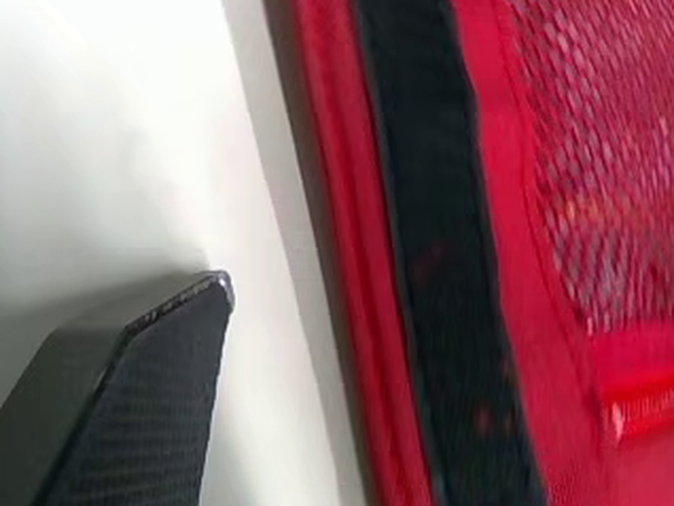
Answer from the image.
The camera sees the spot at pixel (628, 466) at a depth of 133 mm.
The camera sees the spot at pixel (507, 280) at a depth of 123 mm.
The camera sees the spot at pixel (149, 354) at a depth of 78 mm.
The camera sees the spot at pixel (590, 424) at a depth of 128 mm.
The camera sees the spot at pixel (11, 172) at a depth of 93 mm.
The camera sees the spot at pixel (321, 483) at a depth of 105 mm.
